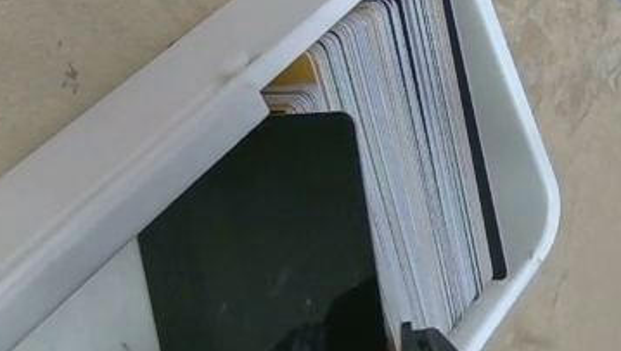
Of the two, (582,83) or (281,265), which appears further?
(582,83)

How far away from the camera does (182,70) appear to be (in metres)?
0.167

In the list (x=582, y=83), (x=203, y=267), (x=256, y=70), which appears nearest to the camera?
(x=256, y=70)

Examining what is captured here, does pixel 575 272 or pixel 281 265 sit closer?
pixel 281 265

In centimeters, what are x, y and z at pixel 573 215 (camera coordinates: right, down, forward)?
(12.0, 1.8, 33.3)

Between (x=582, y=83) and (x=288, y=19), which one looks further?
(x=582, y=83)

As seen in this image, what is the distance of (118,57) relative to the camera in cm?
18.4

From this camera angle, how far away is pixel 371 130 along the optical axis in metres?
0.155

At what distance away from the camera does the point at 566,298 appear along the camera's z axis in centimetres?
33.6

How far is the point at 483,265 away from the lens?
190 millimetres

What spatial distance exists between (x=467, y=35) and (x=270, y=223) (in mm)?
73

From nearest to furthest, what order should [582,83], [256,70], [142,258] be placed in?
[256,70] → [142,258] → [582,83]

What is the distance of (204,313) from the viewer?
0.171m

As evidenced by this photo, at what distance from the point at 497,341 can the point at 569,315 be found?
0.058 metres

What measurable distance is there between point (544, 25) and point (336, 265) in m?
0.205

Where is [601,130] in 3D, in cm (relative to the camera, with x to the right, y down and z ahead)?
(13.7, -2.1, 34.4)

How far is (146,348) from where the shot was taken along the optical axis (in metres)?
0.190

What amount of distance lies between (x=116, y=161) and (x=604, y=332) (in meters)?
0.301

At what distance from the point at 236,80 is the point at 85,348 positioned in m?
0.082

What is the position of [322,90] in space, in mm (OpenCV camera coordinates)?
(3, -16, 146)

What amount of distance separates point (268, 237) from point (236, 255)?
1.2 cm

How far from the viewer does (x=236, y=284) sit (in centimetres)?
16.0

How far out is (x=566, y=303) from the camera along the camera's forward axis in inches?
13.25
